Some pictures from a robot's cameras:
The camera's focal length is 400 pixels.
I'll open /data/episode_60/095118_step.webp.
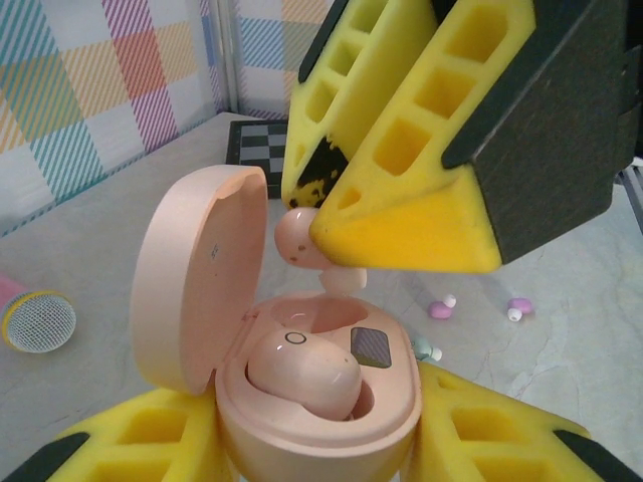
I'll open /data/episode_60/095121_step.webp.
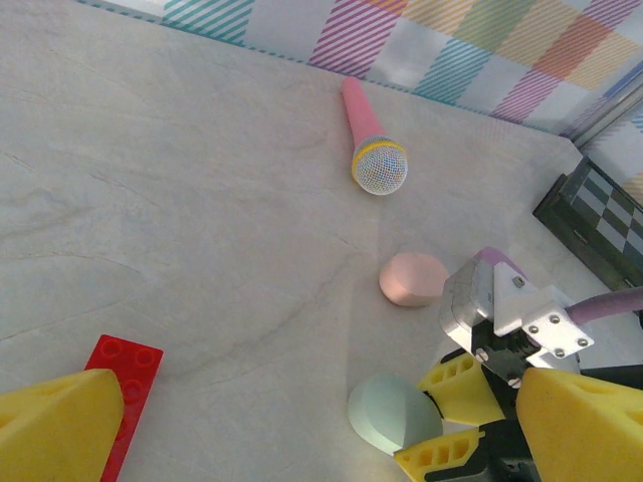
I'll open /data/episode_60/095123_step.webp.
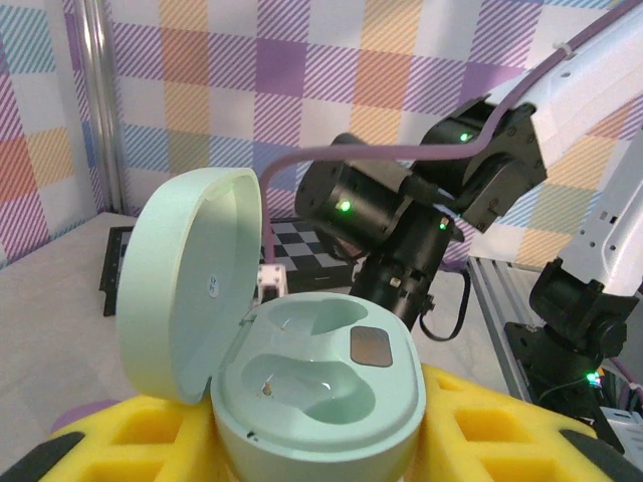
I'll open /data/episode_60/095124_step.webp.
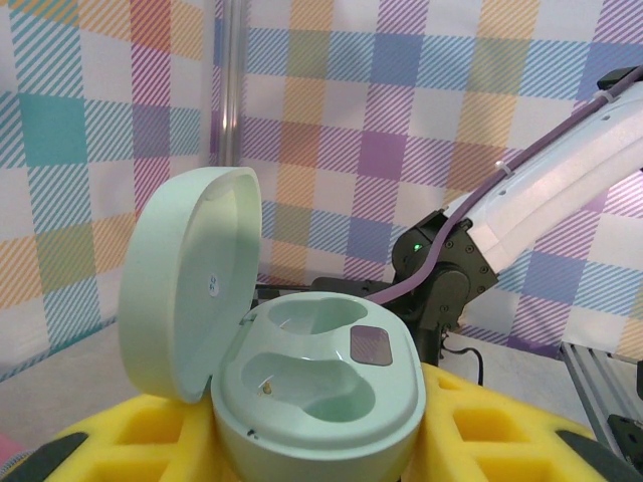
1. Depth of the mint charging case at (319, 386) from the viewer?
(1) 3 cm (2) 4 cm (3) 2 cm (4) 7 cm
(4)
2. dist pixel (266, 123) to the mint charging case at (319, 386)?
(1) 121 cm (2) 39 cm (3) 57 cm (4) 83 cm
(4)
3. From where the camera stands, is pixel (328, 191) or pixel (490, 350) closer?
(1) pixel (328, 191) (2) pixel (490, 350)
(2)
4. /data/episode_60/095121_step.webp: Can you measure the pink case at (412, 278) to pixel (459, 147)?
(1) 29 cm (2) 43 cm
(1)
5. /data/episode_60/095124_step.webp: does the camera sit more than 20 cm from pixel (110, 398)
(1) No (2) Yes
(2)
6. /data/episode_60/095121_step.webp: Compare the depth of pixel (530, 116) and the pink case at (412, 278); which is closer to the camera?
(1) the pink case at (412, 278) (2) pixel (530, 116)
(1)
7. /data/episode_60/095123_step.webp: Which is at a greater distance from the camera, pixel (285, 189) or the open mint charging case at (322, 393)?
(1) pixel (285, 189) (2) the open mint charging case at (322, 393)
(1)
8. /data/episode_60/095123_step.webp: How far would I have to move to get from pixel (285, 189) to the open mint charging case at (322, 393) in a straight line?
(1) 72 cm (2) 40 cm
(1)
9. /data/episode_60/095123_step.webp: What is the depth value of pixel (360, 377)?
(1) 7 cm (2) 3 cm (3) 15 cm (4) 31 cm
(1)
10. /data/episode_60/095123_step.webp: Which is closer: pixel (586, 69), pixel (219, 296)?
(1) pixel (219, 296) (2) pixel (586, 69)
(1)
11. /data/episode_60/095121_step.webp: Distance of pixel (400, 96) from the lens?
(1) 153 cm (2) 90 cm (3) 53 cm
(3)
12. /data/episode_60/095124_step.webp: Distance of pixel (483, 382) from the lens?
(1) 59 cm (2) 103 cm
(1)
